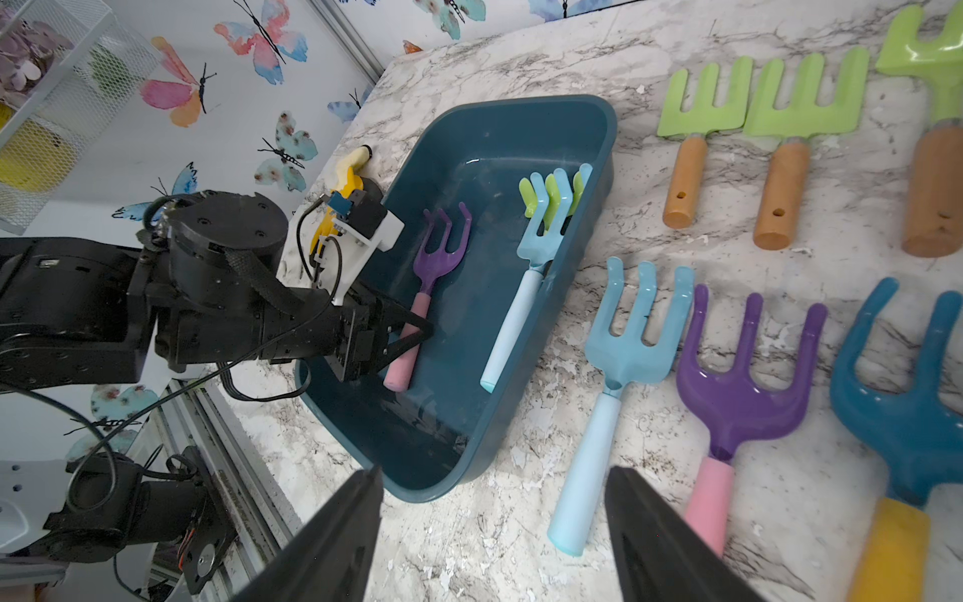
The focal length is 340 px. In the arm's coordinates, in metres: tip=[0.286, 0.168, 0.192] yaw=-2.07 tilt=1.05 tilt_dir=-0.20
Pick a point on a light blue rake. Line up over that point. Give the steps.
Light blue rake: pixel (535, 248)
Going straight down, the gripper lands at: (605, 499)
Gap right in the picture ≈ -0.026 m
Gap up in the picture ≈ 0.194 m
Picture right, in the arm's axes = (cos(yaw), sin(yaw)) = (cos(-2.07), sin(-2.07)) = (-0.479, -0.878)
Picture up, in the arm's axes = (-sin(yaw), cos(yaw)) = (0.878, -0.479)
Move = gap right × picture right + gap up × picture up = -0.026 × (-0.479, -0.878) + 0.194 × (0.878, -0.479) = (0.183, -0.070) m
New position = tip + move = (0.286, 0.168) + (0.183, -0.070) = (0.469, 0.098) m
Length of the move = √(0.183² + (-0.070)²) = 0.196 m
Lined up before the move (within 0.02 m)? 0.196 ≥ 0.02, so no
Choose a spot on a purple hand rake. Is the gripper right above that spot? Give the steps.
Purple hand rake: pixel (440, 255)
Going straight down, the gripper lands at: (605, 499)
Gap right in the picture ≈ -0.147 m
Gap up in the picture ≈ 0.236 m
Picture right, in the arm's axes = (cos(yaw), sin(yaw)) = (cos(-2.07), sin(-2.07)) = (-0.479, -0.878)
Picture up, in the arm's axes = (-sin(yaw), cos(yaw)) = (0.878, -0.479)
Move = gap right × picture right + gap up × picture up = -0.147 × (-0.479, -0.878) + 0.236 × (0.878, -0.479) = (0.278, 0.016) m
New position = tip + move = (0.286, 0.168) + (0.278, 0.016) = (0.564, 0.184) m
Length of the move = √(0.278² + 0.016²) = 0.278 m
Lined up (within 0.02 m)? 0.278 ≥ 0.02, so no
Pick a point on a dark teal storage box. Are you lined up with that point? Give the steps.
Dark teal storage box: pixel (604, 158)
Going straight down, the gripper lands at: (605, 499)
Gap right in the picture ≈ 0.049 m
Gap up in the picture ≈ 0.221 m
Picture right, in the arm's axes = (cos(yaw), sin(yaw)) = (cos(-2.07), sin(-2.07)) = (-0.479, -0.878)
Picture up, in the arm's axes = (-sin(yaw), cos(yaw)) = (0.878, -0.479)
Move = gap right × picture right + gap up × picture up = 0.049 × (-0.479, -0.878) + 0.221 × (0.878, -0.479) = (0.171, -0.149) m
New position = tip + move = (0.286, 0.168) + (0.171, -0.149) = (0.457, 0.019) m
Length of the move = √(0.171² + (-0.149)²) = 0.227 m
Lined up (within 0.02 m)? 0.227 ≥ 0.02, so no
